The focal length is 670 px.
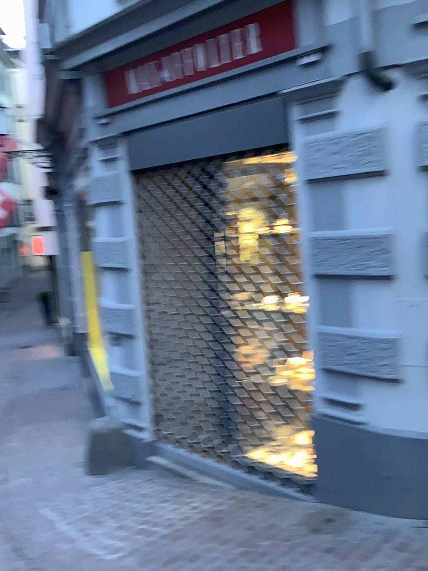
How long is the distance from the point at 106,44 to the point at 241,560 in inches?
138

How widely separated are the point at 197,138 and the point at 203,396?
5.92 feet

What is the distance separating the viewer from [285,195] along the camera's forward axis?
421 cm

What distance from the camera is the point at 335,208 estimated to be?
3.64 metres

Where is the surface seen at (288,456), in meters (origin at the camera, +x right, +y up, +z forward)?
(0.49, -1.11, 4.41)

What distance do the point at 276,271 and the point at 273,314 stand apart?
0.99 ft

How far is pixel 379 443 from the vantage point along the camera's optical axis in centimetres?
362

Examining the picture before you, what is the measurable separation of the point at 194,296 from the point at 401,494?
6.22 feet

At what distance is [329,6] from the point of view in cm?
348

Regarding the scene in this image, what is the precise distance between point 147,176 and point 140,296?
0.88m

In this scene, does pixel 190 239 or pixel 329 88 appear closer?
pixel 329 88

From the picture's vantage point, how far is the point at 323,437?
3.92m

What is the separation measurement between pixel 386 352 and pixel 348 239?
0.64m

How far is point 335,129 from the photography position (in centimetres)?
358

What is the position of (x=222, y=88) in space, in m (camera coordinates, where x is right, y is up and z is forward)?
(0.05, 1.22, 4.10)

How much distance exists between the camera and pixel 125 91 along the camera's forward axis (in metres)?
4.91

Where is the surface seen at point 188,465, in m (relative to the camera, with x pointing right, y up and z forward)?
(-0.19, -1.30, 4.94)

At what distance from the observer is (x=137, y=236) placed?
4911 mm

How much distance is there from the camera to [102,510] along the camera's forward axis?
4483mm
